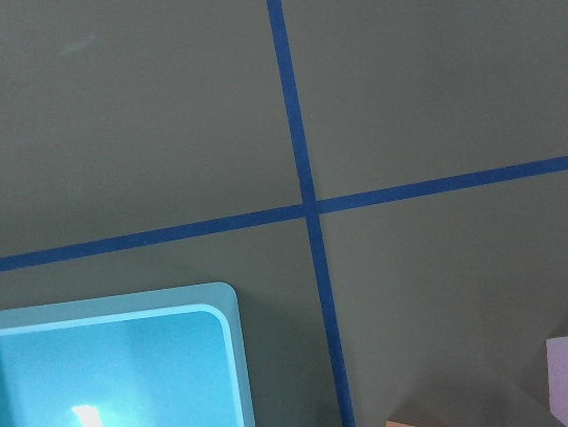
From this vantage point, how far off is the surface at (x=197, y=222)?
36.0 cm.

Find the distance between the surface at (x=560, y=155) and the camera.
35.2 cm.

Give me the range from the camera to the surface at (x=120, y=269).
36.4 cm.

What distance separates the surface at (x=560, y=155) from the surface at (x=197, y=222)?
27.1 cm.

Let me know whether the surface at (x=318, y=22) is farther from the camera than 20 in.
No.

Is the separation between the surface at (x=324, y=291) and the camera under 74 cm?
Yes.

